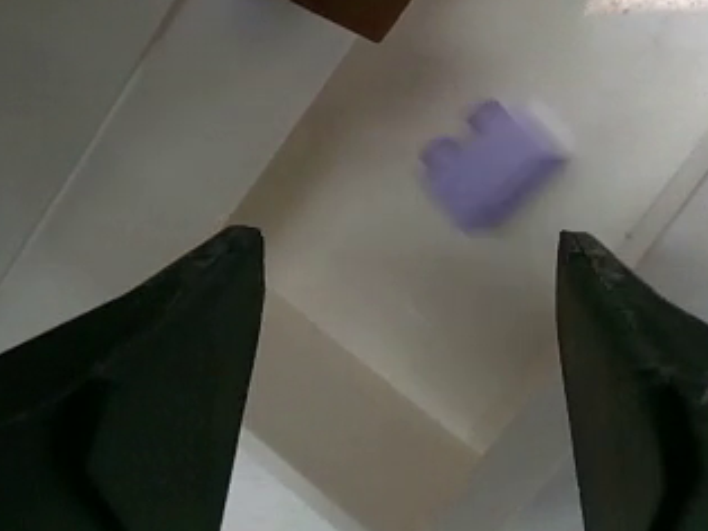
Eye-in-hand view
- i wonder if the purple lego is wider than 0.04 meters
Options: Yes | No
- No
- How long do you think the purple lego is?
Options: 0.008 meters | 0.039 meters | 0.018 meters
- 0.039 meters
